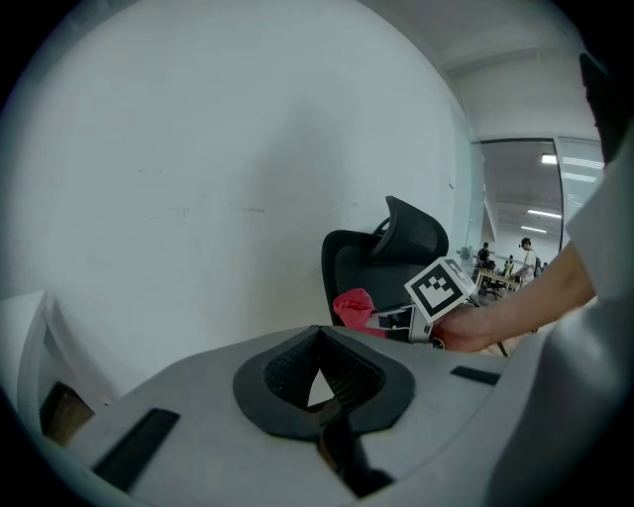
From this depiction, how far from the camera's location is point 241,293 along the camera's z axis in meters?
0.32

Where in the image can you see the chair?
(382, 257)

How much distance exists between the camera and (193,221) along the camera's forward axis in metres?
0.25

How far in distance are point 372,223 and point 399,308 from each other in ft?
1.01

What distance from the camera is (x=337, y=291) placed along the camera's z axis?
1.023 feet

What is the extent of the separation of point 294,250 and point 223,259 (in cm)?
16.4

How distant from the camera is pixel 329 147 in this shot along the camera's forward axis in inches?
13.72

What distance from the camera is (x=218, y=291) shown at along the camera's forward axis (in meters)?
0.29

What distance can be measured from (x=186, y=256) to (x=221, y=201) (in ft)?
0.45

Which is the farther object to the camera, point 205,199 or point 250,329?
point 250,329

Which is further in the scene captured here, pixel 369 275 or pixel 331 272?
pixel 369 275

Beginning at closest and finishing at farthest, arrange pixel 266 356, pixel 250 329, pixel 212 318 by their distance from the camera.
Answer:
pixel 266 356, pixel 212 318, pixel 250 329

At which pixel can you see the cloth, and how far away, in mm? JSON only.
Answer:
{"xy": [353, 306], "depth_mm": 275}

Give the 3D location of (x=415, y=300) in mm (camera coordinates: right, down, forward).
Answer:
(134, 65, 178)

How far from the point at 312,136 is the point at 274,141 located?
0.329 ft

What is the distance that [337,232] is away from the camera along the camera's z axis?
317 millimetres

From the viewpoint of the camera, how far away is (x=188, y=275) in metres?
0.26

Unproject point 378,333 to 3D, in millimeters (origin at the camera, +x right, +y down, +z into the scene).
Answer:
(113, 149, 246)

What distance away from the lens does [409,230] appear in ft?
1.15
